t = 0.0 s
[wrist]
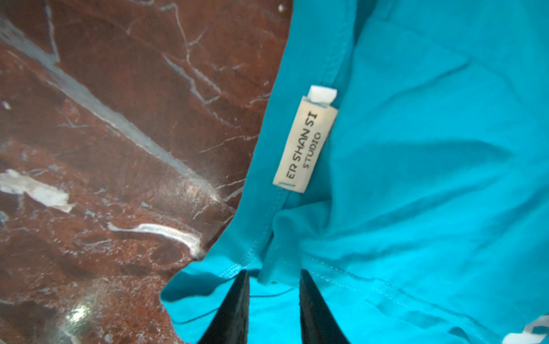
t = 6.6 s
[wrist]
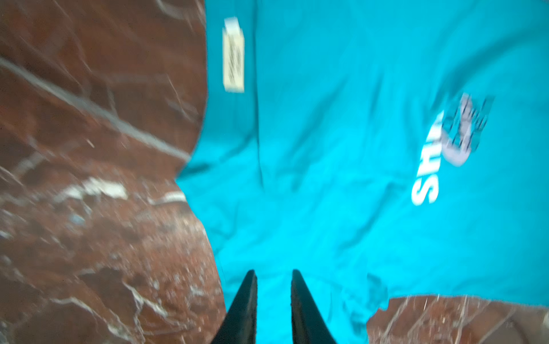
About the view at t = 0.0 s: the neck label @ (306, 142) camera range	85 millimeters
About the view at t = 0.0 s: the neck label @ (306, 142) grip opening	16 millimeters
